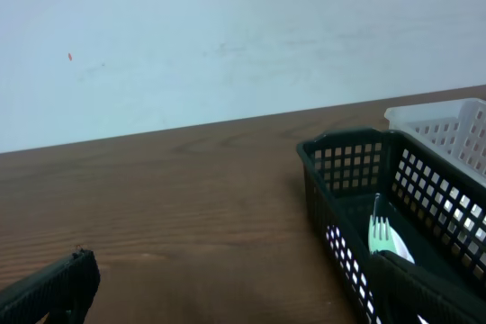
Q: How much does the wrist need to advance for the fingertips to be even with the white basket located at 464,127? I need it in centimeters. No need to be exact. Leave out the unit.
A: 28
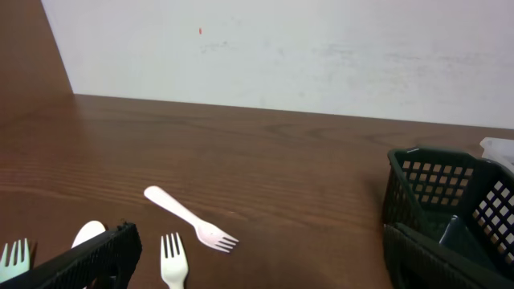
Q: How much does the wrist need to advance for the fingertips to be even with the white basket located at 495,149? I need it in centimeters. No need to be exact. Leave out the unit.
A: 21
